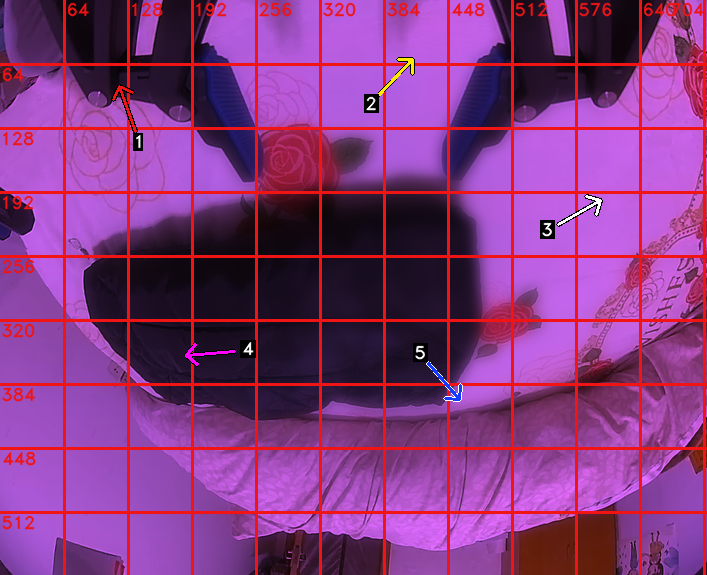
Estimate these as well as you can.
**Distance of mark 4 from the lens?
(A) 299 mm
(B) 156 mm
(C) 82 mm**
A

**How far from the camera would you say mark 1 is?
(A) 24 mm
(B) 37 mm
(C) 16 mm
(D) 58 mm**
D

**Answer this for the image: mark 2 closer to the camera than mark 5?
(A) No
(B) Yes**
B

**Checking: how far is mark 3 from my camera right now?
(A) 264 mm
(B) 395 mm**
A

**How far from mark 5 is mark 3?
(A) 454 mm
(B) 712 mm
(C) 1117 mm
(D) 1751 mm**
A

